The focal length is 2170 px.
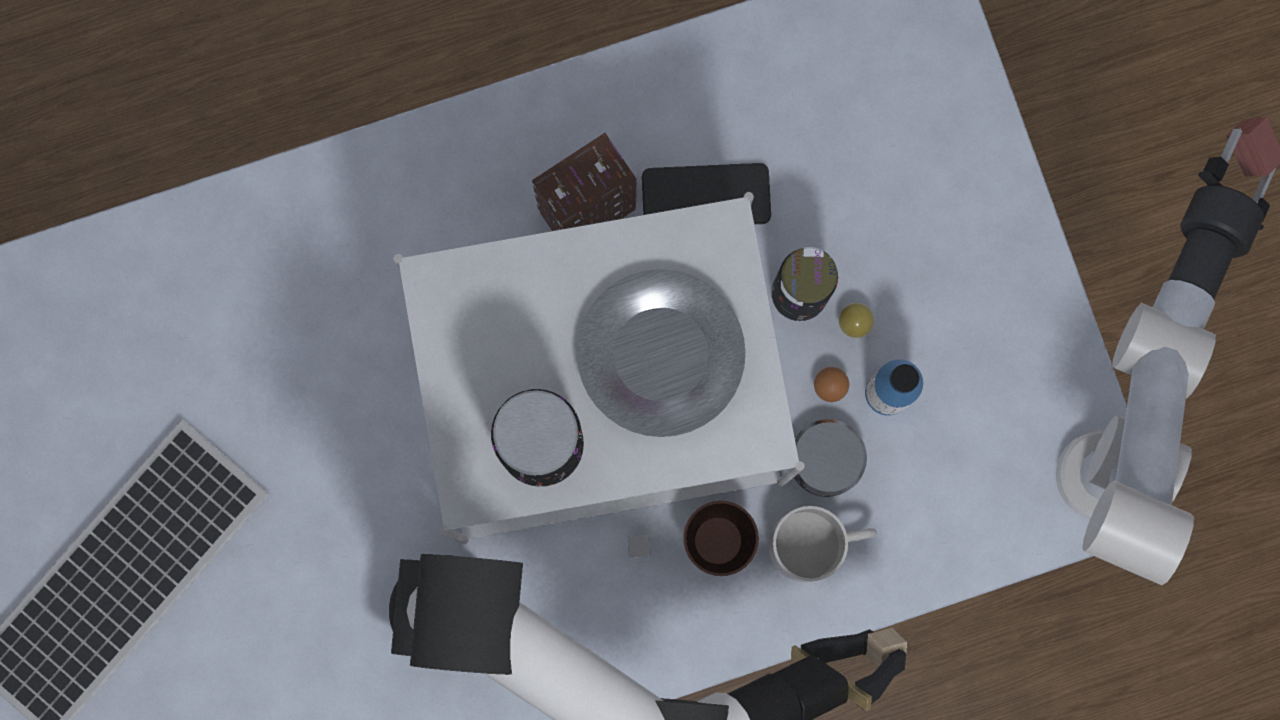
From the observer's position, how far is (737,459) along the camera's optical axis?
2.16 metres

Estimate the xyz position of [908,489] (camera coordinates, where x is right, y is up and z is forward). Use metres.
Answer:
(0.302, -0.145, 2.437)

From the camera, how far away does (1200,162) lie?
344.4 centimetres

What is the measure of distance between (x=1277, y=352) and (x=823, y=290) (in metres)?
1.36

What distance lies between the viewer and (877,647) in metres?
2.19

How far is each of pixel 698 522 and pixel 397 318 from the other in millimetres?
412

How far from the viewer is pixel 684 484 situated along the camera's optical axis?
2.16 m

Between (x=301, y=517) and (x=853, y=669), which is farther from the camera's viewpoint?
(x=853, y=669)

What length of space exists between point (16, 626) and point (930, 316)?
1076 millimetres

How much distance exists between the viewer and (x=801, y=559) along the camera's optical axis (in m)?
2.42

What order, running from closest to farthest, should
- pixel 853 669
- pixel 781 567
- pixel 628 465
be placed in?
1. pixel 628 465
2. pixel 781 567
3. pixel 853 669

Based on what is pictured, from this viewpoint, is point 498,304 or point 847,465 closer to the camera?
point 498,304

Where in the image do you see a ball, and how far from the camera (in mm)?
[856, 320], 2419 mm

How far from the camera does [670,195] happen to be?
8.090 feet

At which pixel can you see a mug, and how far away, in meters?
(811,544), 2.425 meters

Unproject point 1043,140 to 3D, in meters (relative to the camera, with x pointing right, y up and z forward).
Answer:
(0.641, 0.349, 3.446)

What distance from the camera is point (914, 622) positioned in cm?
335.5

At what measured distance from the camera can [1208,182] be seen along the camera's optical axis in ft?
7.62

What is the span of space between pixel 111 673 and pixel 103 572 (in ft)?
0.37
